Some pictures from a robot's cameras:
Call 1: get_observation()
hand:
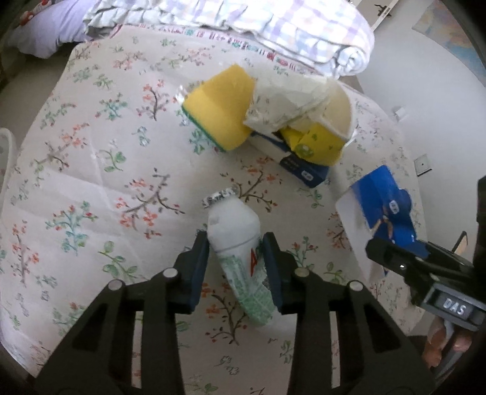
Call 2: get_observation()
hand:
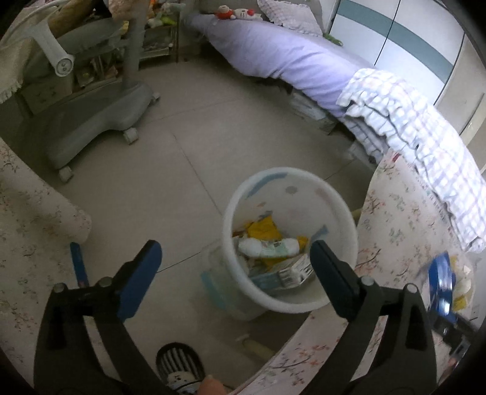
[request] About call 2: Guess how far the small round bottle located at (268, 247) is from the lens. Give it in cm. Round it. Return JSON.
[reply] {"value_cm": 30}
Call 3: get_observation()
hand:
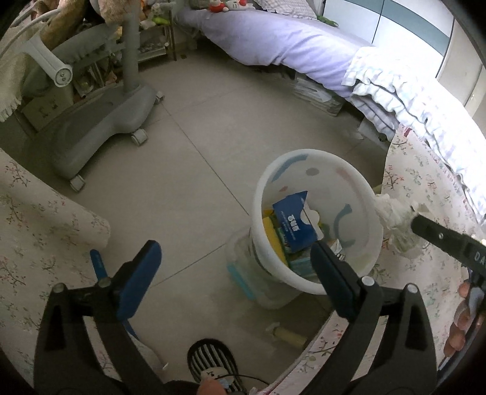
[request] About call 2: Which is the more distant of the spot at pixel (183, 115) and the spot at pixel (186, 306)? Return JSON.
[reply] {"value": "spot at pixel (183, 115)"}
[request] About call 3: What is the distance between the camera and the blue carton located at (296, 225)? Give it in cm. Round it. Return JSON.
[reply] {"value_cm": 29}
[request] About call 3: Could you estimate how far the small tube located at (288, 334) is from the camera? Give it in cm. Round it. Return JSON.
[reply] {"value_cm": 33}
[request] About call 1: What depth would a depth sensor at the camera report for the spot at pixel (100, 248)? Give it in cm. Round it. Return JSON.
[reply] {"value_cm": 11}
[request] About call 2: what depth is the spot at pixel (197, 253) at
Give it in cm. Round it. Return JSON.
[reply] {"value_cm": 46}
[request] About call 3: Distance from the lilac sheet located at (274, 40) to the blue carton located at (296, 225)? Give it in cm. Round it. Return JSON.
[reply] {"value_cm": 76}
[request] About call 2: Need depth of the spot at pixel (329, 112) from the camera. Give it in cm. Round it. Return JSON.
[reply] {"value_cm": 76}
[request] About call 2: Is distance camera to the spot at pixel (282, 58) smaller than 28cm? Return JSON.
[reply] {"value": false}
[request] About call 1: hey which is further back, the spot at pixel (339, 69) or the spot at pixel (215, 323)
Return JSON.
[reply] {"value": "spot at pixel (339, 69)"}
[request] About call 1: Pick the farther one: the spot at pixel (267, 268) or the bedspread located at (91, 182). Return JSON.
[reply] {"value": "bedspread located at (91, 182)"}
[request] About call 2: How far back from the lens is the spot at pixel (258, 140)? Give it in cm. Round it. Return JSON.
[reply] {"value_cm": 74}
